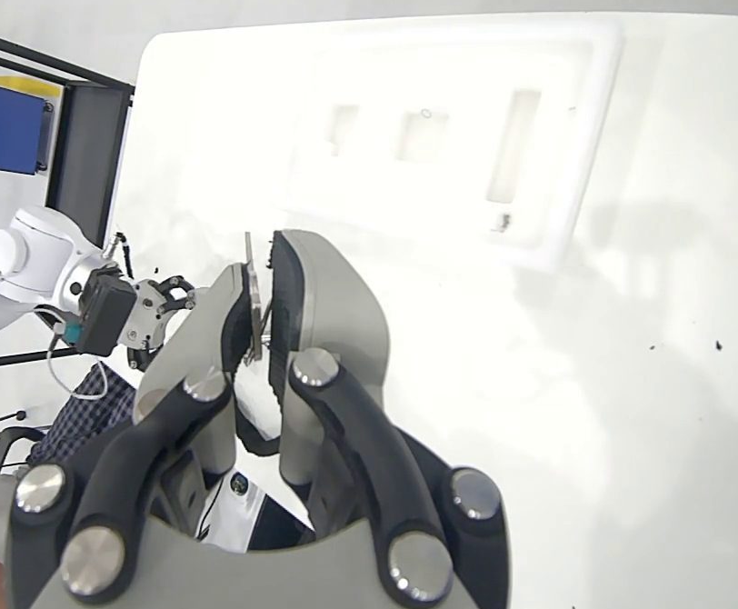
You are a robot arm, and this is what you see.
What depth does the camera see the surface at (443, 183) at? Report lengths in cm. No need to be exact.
42
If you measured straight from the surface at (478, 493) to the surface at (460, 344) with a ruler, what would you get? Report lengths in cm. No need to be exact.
39
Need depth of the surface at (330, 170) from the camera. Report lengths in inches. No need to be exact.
18
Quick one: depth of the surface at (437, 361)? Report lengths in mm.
468
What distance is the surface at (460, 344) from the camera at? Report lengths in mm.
458
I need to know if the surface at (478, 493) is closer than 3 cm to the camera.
No
